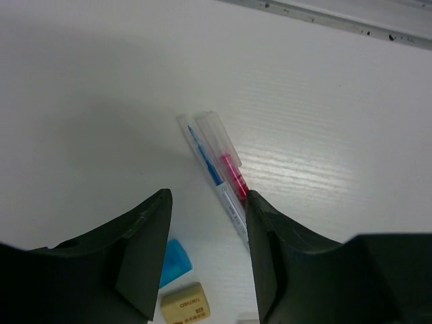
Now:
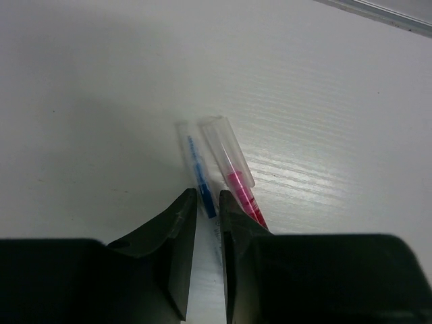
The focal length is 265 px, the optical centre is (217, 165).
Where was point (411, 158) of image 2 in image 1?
[374, 138]
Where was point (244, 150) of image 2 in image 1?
[233, 137]
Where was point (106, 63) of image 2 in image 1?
[121, 73]
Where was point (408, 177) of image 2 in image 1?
[372, 155]
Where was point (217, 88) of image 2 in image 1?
[208, 88]
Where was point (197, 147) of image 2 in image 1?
[194, 136]
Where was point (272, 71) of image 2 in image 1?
[252, 72]
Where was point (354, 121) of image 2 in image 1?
[323, 110]
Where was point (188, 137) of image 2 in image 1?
[188, 127]
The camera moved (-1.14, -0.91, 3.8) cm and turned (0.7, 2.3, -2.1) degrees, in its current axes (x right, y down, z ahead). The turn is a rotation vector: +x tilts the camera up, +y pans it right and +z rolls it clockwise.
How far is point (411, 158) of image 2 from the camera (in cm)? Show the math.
In image 1: (374, 138)
Lens distortion: small
Without the rotation = (374, 138) rotated by (-0.7, -2.3, 2.1) degrees = (361, 147)
Parallax in x = 361 - 411 = -50 px
Pixels from centre = 361 - 217 = 144 px
Depth = (focal length * move right - pixels from centre * move ahead) / parallax = (265 * (-1.14) - 144 * 3.8) / (-50) = (-302.1 - 547.2) / (-50) = -849.3 / (-50) = 17.0 cm
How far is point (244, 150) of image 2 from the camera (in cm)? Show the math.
In image 1: (233, 137)
Lens distortion: small
Without the rotation = (233, 137) rotated by (-0.7, -2.3, 2.1) degrees = (223, 141)
Parallax in x = 223 - 244 = -21 px
Pixels from centre = 223 - 217 = 6 px
Depth = (focal length * move right - pixels from centre * move ahead) / parallax = (265 * (-1.14) - 6 * 3.8) / (-21) = (-302.1 - 22.8) / (-21) = -324.9 / (-21) = 15.5 cm
